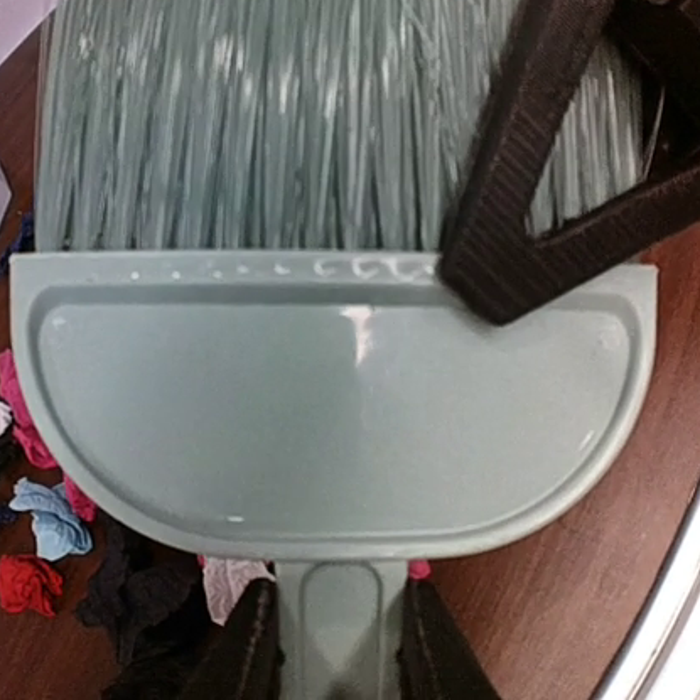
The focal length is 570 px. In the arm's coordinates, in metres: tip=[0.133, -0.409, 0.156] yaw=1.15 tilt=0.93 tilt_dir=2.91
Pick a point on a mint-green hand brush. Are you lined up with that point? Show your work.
Mint-green hand brush: at (253, 371)
Spot straight below the gripper: (339, 607)
Offset right in the image ≈ -0.010 m
Offset up in the image ≈ 0.038 m
Image right, in the arm's axes = (cos(yaw), sin(yaw)) = (cos(1.15), sin(1.15)) = (0.408, 0.913)
Image up, in the arm's axes = (-sin(yaw), cos(yaw)) = (-0.913, 0.408)
Move = offset right × image right + offset up × image up = -0.010 × (0.408, 0.913) + 0.038 × (-0.913, 0.408) = (-0.039, 0.006) m
Goal = tip + move = (0.133, -0.409) + (-0.039, 0.006) = (0.094, -0.403) m
Length of the move = √((-0.039)² + 0.006²) = 0.039 m
Lined up (within 0.02 m)? 0.039 ≥ 0.02, so no
